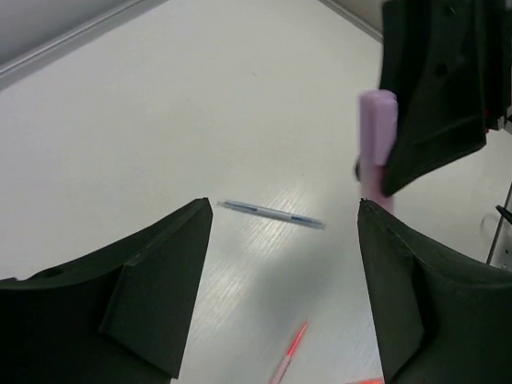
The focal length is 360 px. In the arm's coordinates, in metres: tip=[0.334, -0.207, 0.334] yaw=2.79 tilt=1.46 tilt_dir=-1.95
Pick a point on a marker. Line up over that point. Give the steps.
Marker: at (376, 149)
Going straight down, the gripper lands at: (229, 330)
Error right in the image: about 0.060 m
Error up in the image: about 0.055 m
Image right, in the arm's axes = (cos(yaw), sin(yaw)) = (cos(2.79), sin(2.79)) = (-0.939, 0.344)
Image up, in the arm's axes = (-sin(yaw), cos(yaw)) = (-0.344, -0.939)
Move = error right * image right + error up * image up = 0.060 * (-0.939, 0.344) + 0.055 * (-0.344, -0.939) = (-0.075, -0.031) m
Target = tip + move = (0.334, -0.207) + (-0.075, -0.031) = (0.259, -0.238) m
Length of the move = sqrt((-0.075)^2 + (-0.031)^2) = 0.081 m
Lined up before moving (within 0.02 m)? 0.081 >= 0.02, so no
